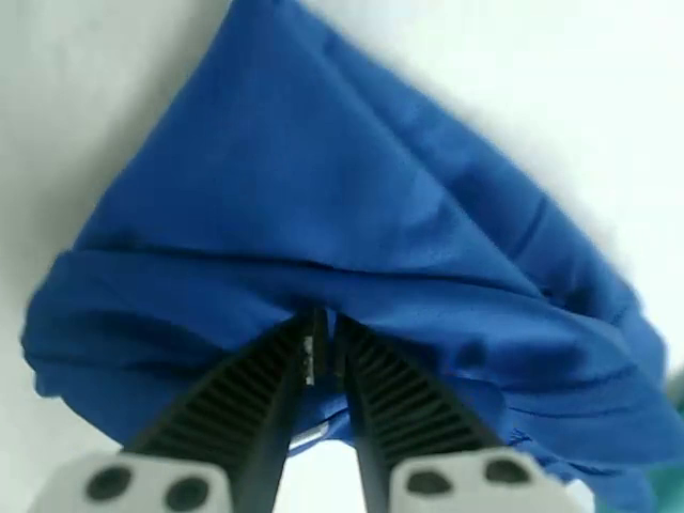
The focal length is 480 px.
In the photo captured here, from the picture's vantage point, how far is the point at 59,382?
14.6 centimetres

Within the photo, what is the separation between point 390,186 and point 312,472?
5.52 inches

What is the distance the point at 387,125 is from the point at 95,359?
4.31 inches

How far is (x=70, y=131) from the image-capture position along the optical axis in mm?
146

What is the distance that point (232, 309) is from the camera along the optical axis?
13.5 cm

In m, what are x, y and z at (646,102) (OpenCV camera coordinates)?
(0.082, -0.043, 0.135)

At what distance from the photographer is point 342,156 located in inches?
5.03

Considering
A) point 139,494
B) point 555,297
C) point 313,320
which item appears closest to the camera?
point 139,494

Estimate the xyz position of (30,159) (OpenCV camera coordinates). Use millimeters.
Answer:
(-100, -30, 150)

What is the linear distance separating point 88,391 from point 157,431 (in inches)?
3.00

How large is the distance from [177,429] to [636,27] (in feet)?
0.480

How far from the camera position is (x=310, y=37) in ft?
0.391

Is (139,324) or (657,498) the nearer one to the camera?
(139,324)

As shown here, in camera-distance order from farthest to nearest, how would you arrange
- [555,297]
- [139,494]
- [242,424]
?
1. [555,297]
2. [242,424]
3. [139,494]

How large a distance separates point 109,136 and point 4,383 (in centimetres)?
11.9

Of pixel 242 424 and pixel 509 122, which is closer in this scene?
pixel 242 424

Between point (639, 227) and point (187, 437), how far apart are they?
5.58 inches

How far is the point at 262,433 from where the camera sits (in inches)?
3.44

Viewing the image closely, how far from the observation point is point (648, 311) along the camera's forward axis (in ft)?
0.539

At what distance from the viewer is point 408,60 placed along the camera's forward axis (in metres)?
0.133

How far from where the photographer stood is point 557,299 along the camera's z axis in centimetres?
15.0

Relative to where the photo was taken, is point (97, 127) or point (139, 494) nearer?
point (139, 494)

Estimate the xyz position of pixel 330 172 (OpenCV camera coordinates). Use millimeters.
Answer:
(-6, -23, 129)
